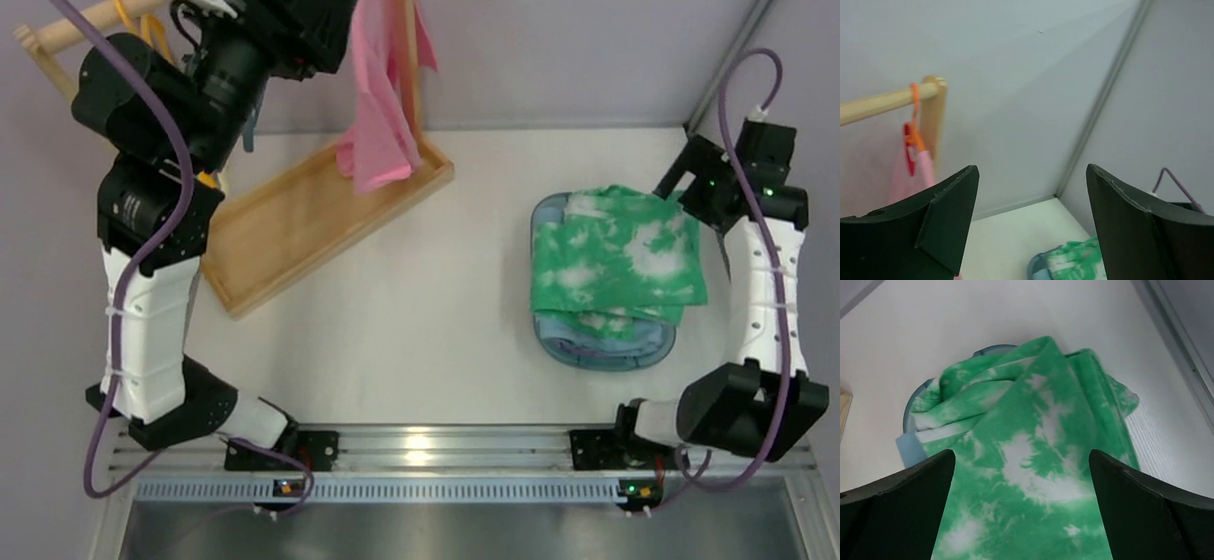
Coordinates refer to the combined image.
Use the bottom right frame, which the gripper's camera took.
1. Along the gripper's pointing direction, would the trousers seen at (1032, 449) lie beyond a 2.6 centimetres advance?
yep
